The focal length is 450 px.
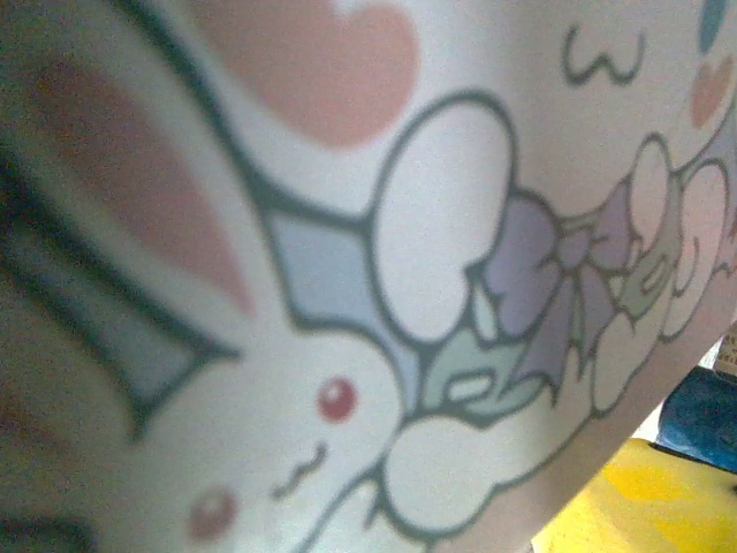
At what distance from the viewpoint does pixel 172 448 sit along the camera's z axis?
0.141 feet

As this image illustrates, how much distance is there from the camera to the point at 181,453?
0.143 ft
